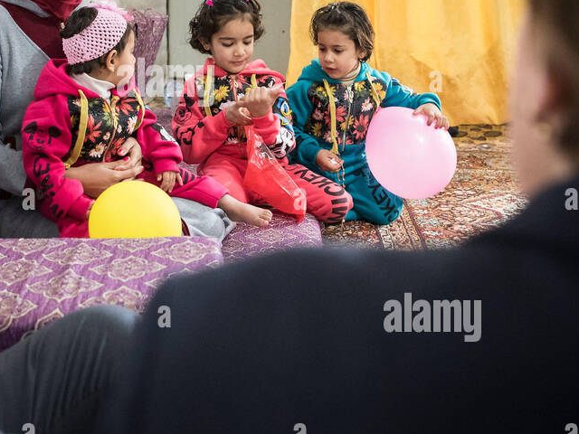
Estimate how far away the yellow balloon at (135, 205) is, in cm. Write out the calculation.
Opposite edges: (88, 218), (181, 217)
Actual size: about 22.1 cm
Size in the image = sqrt((181 - 88)^2 + (218 - 217)^2) = 93 px
Focal length: about 830 px
Depth = focal length * actual size / size in the image = 830 * 22.1 / 93 = 197.2 cm
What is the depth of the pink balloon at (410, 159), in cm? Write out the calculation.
Opposite edges: (410, 108), (410, 199)
Actual size: about 29.6 cm
Size in the image = 199 - 108 = 91 px
Depth = focal length * actual size / size in the image = 830 * 29.6 / 91 = 270.0 cm
